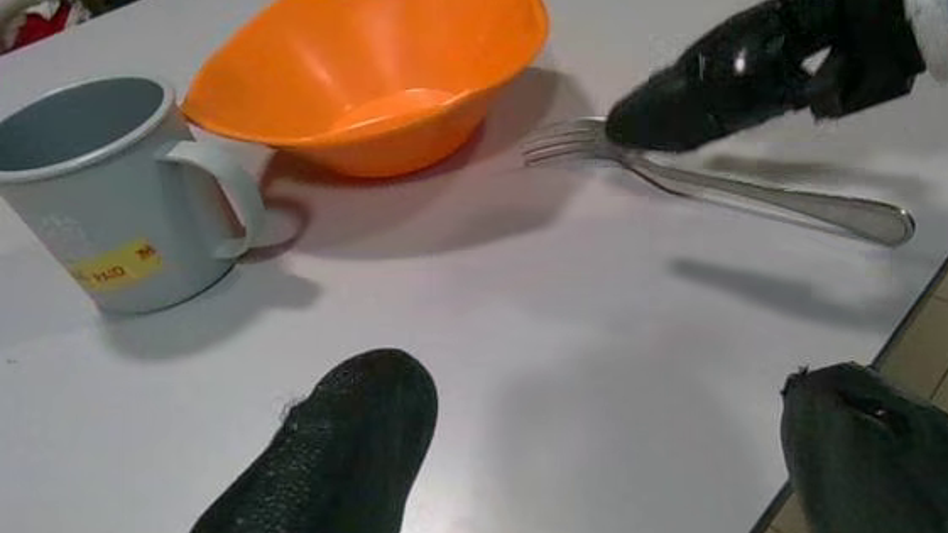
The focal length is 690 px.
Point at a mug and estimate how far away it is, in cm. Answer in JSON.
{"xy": [102, 186], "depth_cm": 25.3}
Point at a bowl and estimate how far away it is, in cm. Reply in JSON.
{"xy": [374, 68], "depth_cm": 40.1}
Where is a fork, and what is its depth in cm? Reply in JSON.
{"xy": [761, 198], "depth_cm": 30.6}
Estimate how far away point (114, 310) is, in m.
0.299
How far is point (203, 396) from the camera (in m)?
0.269
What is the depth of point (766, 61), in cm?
22.3
